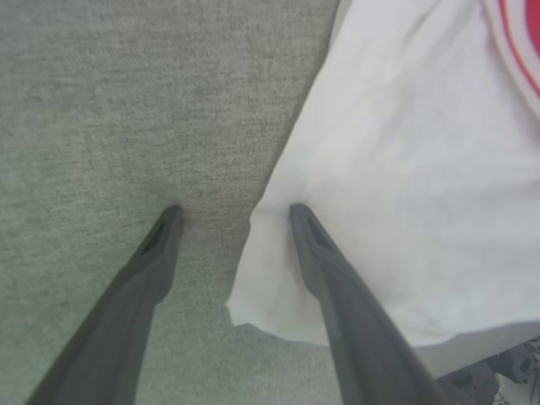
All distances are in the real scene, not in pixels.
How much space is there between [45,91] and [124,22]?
0.031 metres

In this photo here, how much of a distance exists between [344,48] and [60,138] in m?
0.095

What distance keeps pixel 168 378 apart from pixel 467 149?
148 millimetres

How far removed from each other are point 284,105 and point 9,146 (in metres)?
0.085

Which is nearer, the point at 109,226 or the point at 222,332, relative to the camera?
the point at 109,226

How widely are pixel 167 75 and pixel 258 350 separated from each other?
10.9 cm

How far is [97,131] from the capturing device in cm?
7.8

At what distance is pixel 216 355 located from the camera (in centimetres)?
11.1

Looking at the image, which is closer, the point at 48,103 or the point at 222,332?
the point at 48,103

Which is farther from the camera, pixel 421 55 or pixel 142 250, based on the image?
pixel 421 55

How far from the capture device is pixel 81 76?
0.074 m

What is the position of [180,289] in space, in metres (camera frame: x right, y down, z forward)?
(-0.033, 0.032, 0.099)

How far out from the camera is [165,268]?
0.077 metres

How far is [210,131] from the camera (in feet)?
0.286

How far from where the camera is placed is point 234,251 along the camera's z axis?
0.330 ft

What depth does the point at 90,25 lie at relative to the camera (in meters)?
0.072

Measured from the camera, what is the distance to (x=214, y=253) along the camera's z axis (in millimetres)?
98

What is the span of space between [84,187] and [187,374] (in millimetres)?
84

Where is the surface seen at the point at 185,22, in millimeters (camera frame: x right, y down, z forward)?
(-25, -54, 78)

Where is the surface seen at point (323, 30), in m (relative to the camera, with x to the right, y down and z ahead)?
(0.018, -0.057, 0.090)

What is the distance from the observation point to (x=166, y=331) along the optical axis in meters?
0.102
